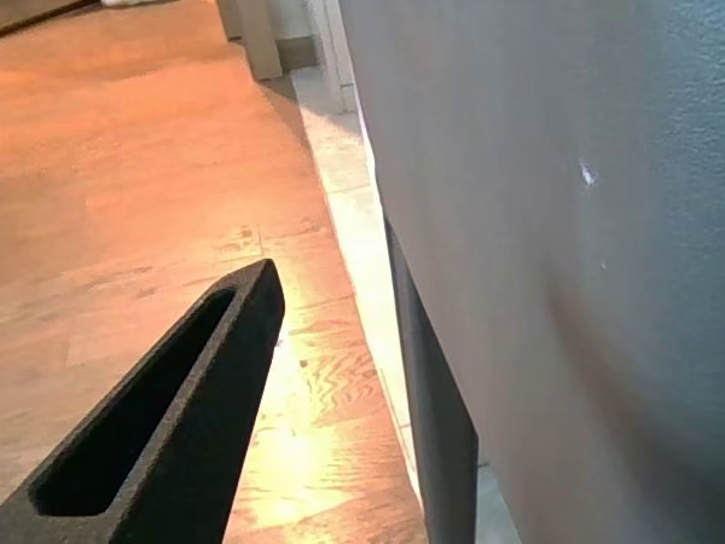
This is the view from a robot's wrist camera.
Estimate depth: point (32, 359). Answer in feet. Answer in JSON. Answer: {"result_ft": 4.1}
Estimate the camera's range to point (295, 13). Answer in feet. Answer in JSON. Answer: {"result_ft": 6.0}
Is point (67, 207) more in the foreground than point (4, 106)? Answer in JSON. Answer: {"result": true}
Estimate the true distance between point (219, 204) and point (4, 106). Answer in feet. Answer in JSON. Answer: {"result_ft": 2.5}
